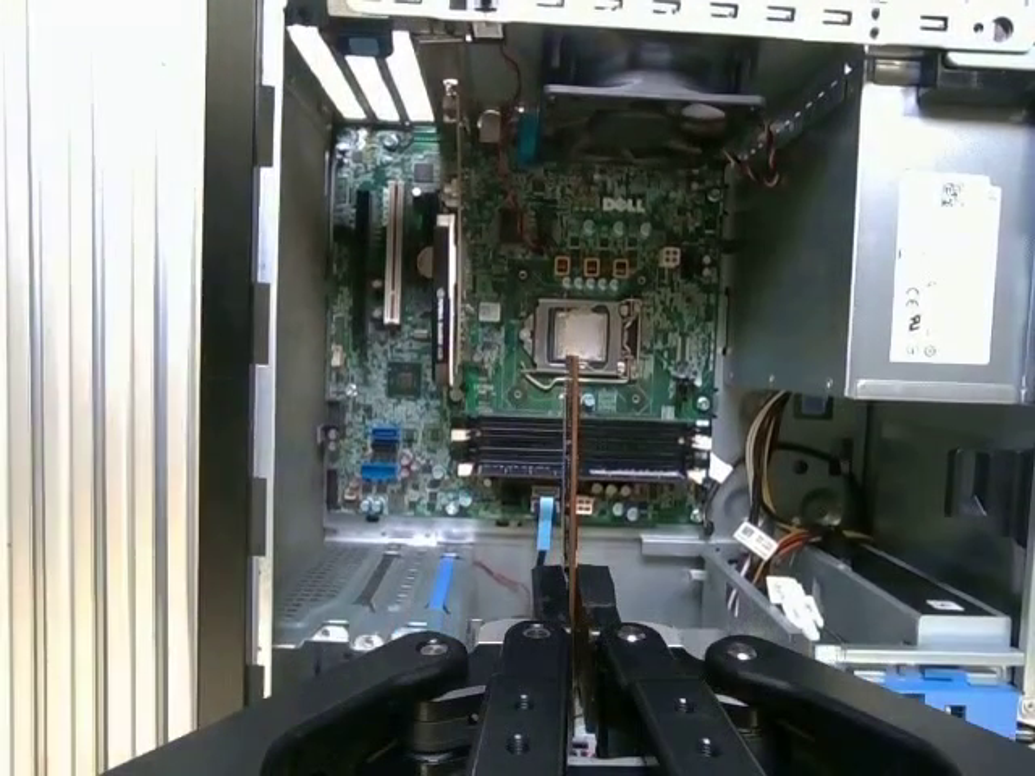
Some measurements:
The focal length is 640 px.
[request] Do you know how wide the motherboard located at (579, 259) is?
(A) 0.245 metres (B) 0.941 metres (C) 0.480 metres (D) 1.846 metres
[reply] A
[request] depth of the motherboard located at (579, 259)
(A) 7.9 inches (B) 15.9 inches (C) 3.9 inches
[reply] B
